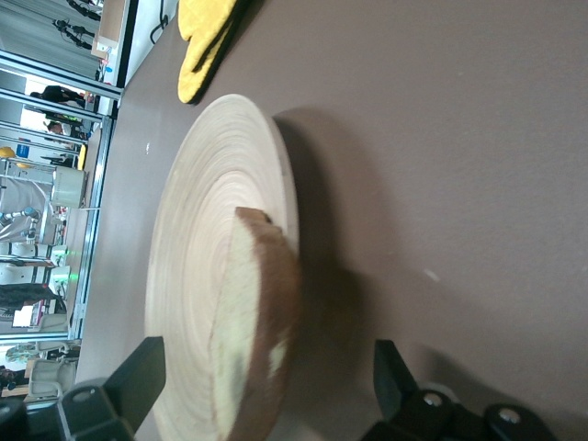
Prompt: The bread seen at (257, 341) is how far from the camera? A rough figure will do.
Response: Around 0.14 meters.

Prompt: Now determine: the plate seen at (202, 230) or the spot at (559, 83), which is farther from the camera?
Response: The plate seen at (202, 230) is further.

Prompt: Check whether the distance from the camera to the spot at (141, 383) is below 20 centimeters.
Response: Yes

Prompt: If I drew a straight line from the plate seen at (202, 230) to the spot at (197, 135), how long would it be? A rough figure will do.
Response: ~0.10 meters

